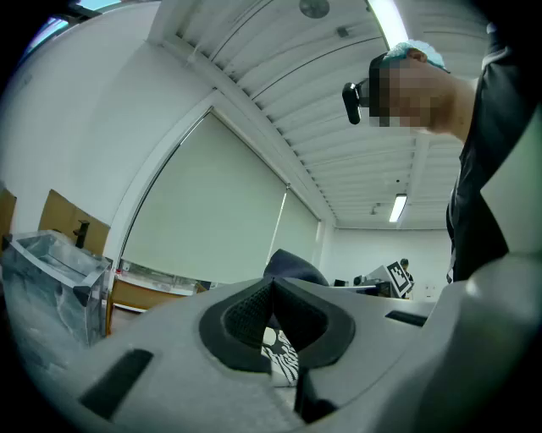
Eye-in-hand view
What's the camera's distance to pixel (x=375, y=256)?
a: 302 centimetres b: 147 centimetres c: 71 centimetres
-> a
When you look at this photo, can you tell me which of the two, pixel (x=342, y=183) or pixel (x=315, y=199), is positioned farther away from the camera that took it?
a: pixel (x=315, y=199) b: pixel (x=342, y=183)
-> a
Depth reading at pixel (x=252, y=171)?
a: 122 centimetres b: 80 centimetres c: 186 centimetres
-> c
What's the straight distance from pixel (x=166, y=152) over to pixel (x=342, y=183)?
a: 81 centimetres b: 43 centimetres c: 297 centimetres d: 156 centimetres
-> c
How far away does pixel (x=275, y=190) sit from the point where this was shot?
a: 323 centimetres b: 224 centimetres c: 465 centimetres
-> b
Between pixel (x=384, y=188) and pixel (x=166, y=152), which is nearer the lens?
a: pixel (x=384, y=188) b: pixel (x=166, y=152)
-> b
